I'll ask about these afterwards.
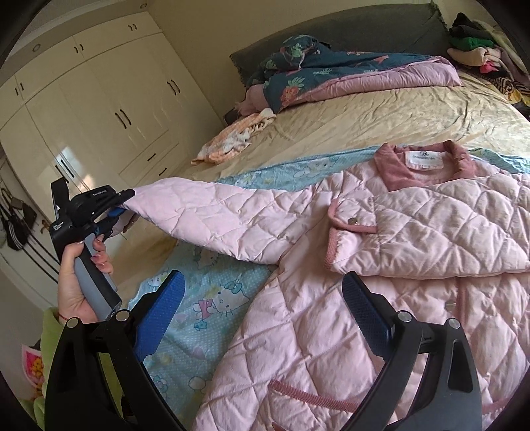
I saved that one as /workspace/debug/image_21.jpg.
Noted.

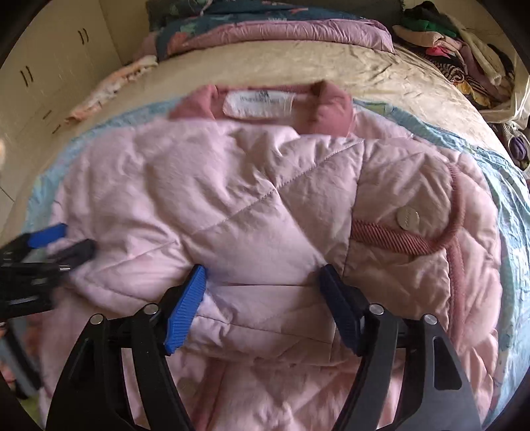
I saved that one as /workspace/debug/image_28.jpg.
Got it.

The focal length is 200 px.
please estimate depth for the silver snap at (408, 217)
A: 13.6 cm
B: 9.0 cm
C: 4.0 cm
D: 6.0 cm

B

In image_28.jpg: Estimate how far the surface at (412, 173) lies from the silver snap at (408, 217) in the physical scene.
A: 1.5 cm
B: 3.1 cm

B

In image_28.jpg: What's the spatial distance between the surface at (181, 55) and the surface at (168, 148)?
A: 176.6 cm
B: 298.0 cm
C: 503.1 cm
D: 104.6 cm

D

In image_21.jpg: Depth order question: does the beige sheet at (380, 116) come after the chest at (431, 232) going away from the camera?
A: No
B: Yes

B

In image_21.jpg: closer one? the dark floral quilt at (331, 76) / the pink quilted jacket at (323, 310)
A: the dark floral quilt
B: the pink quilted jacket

B

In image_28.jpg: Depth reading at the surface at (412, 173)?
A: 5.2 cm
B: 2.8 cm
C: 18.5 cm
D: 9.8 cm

D

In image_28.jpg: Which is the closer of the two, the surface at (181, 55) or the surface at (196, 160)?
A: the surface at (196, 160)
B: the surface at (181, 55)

A

